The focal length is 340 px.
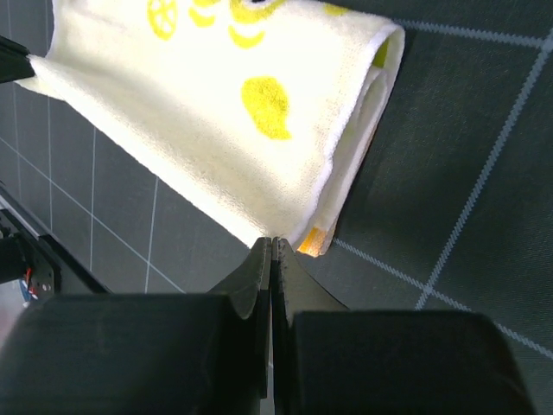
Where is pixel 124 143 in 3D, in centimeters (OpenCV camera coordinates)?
(-8.9, -3.7, 19.5)

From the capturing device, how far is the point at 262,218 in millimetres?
164

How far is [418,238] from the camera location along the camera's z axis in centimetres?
15.9

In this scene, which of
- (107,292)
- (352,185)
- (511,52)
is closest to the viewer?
(511,52)

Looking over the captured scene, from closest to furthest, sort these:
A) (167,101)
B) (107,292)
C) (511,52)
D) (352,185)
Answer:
(511,52)
(352,185)
(167,101)
(107,292)

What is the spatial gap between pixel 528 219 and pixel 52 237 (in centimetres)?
50.4

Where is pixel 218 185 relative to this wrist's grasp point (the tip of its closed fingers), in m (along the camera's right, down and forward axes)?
(-0.028, -0.029, 0.025)

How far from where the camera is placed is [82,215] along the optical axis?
1.225 feet

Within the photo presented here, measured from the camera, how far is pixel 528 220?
132mm

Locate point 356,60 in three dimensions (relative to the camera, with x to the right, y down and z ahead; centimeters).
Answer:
(3.2, -6.0, 13.8)

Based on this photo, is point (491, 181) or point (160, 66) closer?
point (491, 181)

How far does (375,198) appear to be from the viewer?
0.168 meters

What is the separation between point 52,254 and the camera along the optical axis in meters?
0.435

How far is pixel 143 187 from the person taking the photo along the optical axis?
0.291 metres

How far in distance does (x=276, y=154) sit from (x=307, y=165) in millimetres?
19

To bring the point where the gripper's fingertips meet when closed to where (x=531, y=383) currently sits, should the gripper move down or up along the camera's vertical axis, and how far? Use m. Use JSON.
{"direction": "down", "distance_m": 0.056}

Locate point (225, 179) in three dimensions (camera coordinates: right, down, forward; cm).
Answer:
(-2.8, -1.4, 17.7)

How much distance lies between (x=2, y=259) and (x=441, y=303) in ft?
1.735

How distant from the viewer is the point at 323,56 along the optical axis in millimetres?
147

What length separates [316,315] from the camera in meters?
0.034

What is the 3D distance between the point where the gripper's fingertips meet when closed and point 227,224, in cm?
3.3

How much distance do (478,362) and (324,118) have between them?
0.134 m

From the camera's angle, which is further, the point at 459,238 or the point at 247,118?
the point at 247,118

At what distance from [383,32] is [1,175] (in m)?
0.617

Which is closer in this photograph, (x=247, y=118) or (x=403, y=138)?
(x=403, y=138)

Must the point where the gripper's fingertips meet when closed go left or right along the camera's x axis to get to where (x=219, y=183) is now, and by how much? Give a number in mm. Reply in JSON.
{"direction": "left", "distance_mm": 28}

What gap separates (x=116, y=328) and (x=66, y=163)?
41.2 cm
